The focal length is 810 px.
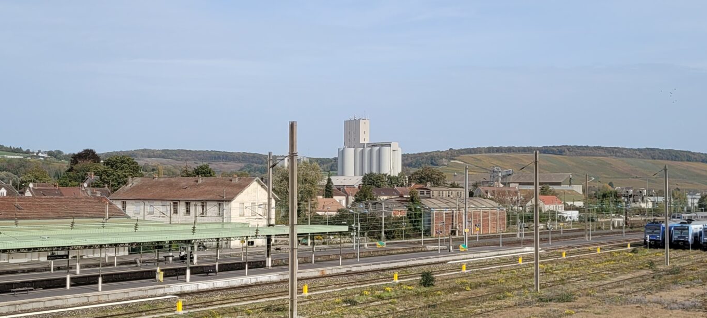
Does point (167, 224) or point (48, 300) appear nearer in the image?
point (48, 300)

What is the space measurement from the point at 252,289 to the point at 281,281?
3549 mm

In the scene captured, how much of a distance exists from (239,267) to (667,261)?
3028cm

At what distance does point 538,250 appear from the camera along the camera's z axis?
43.9 metres

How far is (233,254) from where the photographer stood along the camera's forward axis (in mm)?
59476

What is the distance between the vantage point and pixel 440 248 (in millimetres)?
68573

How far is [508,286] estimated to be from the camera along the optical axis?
44.8 metres

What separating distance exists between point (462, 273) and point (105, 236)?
77.9 ft

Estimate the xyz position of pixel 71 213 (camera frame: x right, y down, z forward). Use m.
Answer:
(-22.02, 4.28, 62.18)

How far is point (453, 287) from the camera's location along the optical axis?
43613 mm

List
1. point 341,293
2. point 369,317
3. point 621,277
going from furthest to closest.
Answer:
point 621,277 → point 341,293 → point 369,317

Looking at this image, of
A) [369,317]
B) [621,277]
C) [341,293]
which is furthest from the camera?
[621,277]

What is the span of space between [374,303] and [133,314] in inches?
426

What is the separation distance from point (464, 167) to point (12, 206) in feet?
116

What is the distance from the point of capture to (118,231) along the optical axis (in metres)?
39.8

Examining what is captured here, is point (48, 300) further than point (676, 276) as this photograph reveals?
No

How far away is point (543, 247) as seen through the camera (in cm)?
7616

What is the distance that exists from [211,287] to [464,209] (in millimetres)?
40885

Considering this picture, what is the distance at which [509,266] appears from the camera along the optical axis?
187ft

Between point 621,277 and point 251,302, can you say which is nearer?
point 251,302

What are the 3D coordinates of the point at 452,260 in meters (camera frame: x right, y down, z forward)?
(7.17, 7.38, 58.75)

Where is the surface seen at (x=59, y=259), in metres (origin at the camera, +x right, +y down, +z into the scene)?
(-18.33, 6.30, 49.59)

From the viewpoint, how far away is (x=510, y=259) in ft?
206
